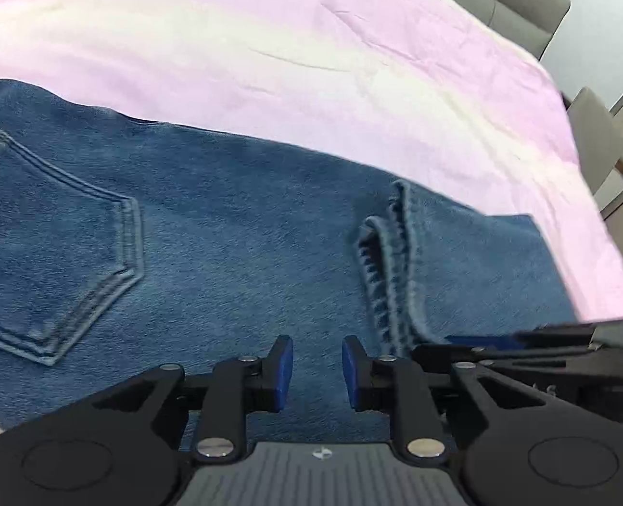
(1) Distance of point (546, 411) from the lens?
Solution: 6.1 cm
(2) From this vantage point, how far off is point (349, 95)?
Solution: 43.3 cm
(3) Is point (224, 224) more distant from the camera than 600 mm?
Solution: no
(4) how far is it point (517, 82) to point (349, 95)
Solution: 69.6 cm
